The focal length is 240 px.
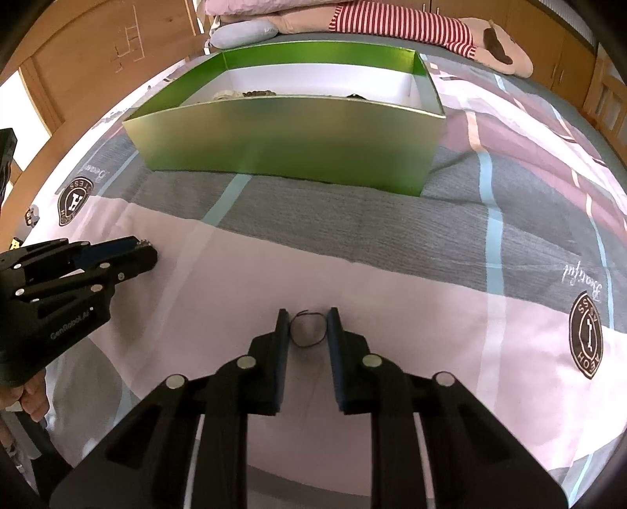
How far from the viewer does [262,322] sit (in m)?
0.131

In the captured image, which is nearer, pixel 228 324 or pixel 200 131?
pixel 228 324

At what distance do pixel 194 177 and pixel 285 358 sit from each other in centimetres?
18.6

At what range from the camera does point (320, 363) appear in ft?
0.384

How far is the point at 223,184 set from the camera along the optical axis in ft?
0.625

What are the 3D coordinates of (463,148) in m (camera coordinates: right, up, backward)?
(0.159, 0.110, -0.194)

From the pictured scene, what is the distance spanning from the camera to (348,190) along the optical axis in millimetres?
172

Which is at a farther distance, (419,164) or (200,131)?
(200,131)

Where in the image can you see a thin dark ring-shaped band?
[308,329]

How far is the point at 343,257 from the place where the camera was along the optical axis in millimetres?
146

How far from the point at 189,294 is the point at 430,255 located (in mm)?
157

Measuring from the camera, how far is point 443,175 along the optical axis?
17.4 cm

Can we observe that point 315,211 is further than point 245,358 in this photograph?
Yes

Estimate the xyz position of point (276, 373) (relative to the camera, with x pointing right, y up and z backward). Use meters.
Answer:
(-0.012, -0.041, -0.076)

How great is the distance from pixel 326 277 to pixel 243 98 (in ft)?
0.410

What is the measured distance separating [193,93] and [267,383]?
0.333 meters

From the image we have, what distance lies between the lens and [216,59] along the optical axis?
0.795 ft

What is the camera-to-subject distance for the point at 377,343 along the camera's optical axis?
0.392 ft
